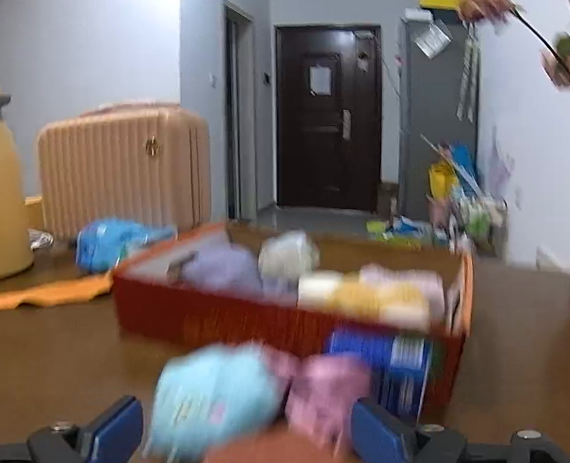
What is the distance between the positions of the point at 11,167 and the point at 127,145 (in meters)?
0.194

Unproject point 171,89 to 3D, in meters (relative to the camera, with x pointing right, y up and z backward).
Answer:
(-0.740, 0.979, -2.859)

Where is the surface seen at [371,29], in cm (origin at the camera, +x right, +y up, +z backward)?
(95.6, 221.1, -445.1)

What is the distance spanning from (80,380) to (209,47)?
3356 millimetres

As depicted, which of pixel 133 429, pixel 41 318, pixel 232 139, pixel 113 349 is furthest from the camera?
pixel 232 139

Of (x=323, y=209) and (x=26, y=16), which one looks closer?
(x=26, y=16)

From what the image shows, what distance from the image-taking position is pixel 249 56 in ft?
13.727

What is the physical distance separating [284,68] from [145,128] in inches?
174.02

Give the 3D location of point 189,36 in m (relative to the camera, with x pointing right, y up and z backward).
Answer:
(-0.638, 1.399, -2.920)

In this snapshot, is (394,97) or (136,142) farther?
(394,97)

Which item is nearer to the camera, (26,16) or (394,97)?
(26,16)

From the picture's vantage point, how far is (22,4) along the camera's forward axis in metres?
2.960

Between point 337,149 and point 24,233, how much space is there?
4.380 m

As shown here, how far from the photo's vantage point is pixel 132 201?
713mm

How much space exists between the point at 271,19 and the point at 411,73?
7.800 ft

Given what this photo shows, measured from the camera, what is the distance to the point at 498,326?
0.461m

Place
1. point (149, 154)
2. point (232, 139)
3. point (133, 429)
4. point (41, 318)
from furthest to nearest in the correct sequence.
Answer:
point (232, 139), point (149, 154), point (41, 318), point (133, 429)

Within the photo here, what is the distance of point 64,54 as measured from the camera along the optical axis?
116.52 inches

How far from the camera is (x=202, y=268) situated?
1.680ft

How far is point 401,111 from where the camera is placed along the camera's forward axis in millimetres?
3041

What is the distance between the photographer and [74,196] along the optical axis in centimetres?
73.6

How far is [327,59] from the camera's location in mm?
4649

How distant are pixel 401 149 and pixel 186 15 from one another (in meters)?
1.782
